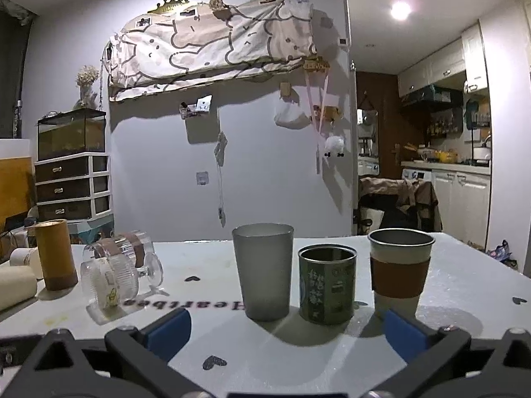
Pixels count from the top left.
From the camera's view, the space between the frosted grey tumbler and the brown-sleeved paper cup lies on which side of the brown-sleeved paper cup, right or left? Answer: left
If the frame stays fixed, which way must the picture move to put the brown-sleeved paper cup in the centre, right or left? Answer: left
